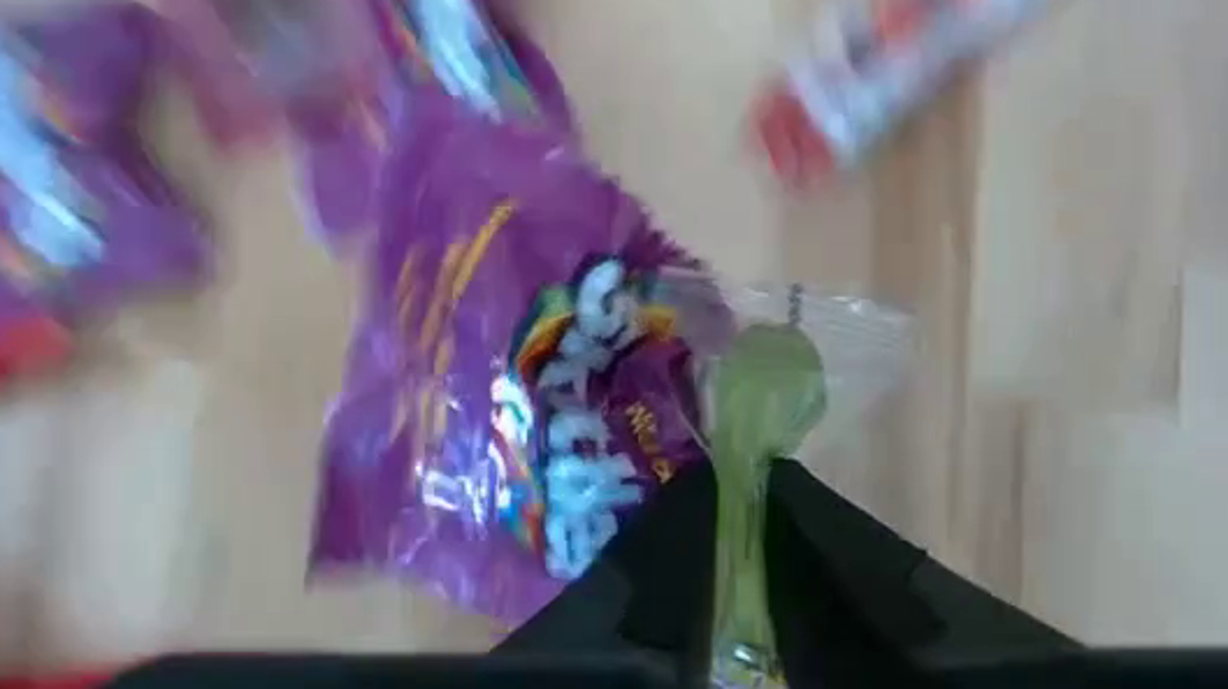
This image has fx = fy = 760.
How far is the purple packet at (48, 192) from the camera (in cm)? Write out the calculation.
Actual size ≈ 6.6 cm
Edge pixels: (8, 17), (76, 316)
Size in pixels = sqrt((76 - 8)^2 + (316 - 17)^2) = 307 px
Depth = focal length * actual size / size in pixels = 760 * 6.6 / 307 = 16.3 cm
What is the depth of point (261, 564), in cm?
16.7
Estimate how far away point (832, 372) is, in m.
0.159
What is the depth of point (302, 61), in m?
0.174
